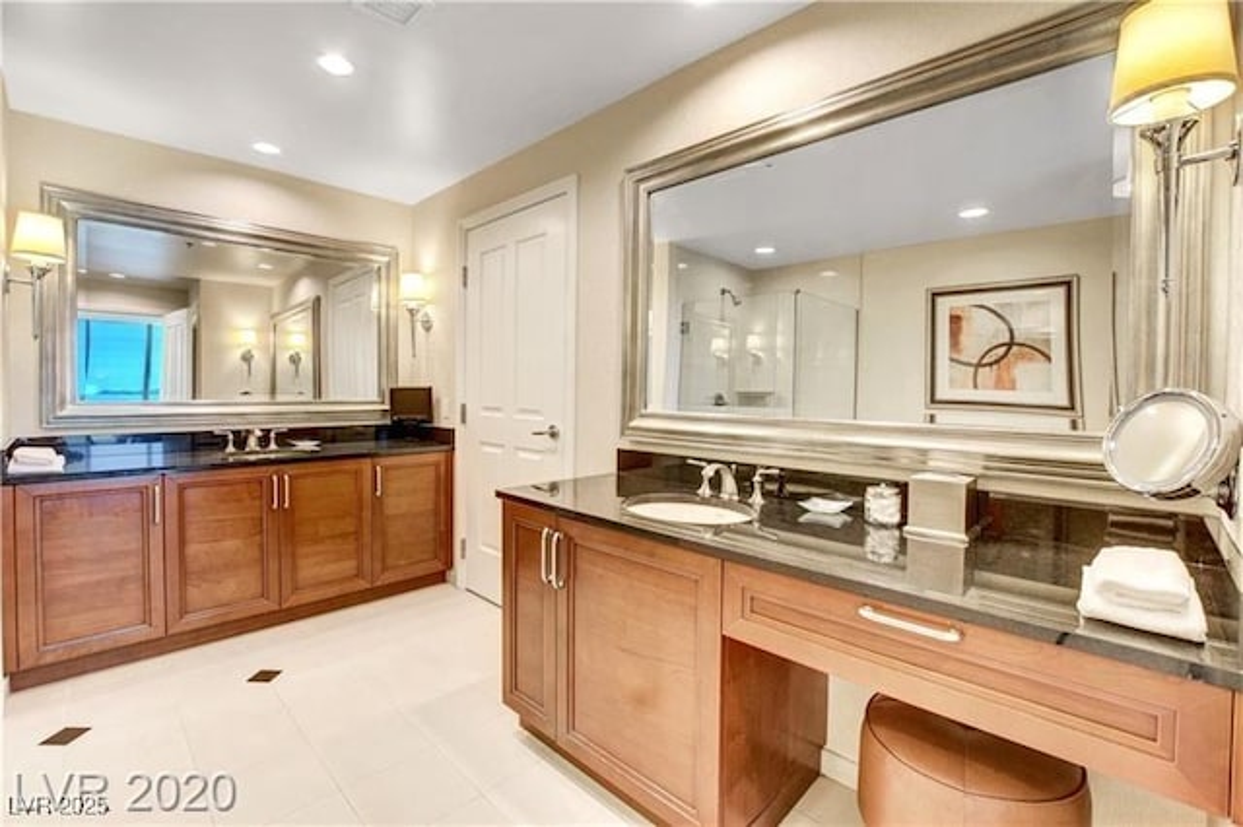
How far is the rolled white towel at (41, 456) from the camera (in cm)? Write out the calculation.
Endpoints: (11, 454), (65, 457)
Real size ≈ 21.8 cm
Size in the image = √((65 - 11)² + (457 - 454)²) = 54 px
Focal length ≈ 580 px
Depth = focal length × real size / size in the image = 580 × 21.8 / 54 = 234.1 cm
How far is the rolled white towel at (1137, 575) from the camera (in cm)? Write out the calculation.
Endpoints: (1094, 575), (1195, 584)
Real size ≈ 16.0 cm
Size in the image = √((1195 - 1094)² + (584 - 575)²) = 101 px
Depth = focal length × real size / size in the image = 580 × 16.0 / 101 = 91.9 cm
